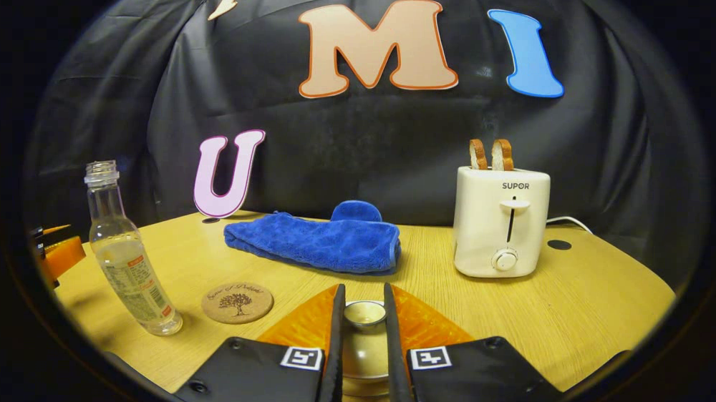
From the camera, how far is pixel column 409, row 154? Approximately 502 mm.
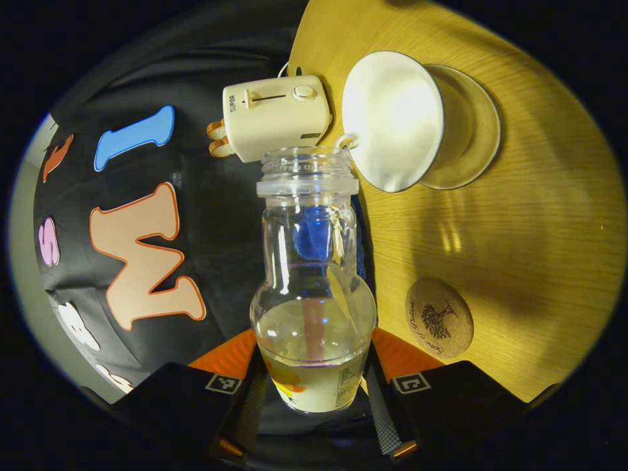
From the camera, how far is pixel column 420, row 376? Approximately 62 mm.
